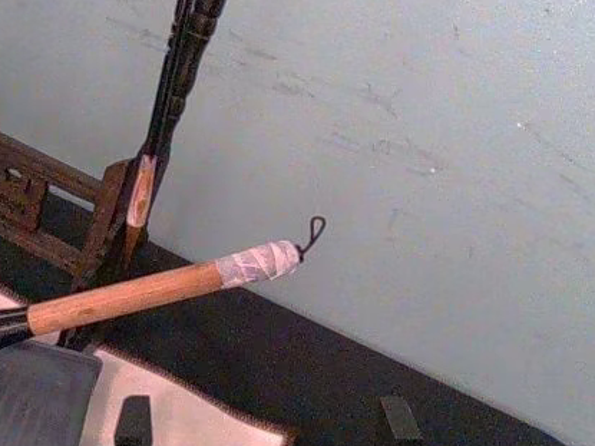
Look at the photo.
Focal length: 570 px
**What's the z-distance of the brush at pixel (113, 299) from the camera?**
From the viewpoint of this photo, the brush at pixel (113, 299) is 9.0 in away.

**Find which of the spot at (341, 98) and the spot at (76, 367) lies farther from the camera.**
Between the spot at (341, 98) and the spot at (76, 367), the greater distance from the camera belongs to the spot at (341, 98).

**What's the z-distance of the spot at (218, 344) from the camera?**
The distance from the camera to the spot at (218, 344) is 15.4 in.

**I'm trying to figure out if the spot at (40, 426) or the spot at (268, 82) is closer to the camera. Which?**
In the depth comparison of the spot at (40, 426) and the spot at (268, 82), the closer one is the spot at (40, 426).

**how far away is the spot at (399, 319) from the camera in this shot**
The estimated depth of the spot at (399, 319) from the camera is 18.5 in.

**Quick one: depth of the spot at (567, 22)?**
The spot at (567, 22) has a depth from the camera of 14.9 in.

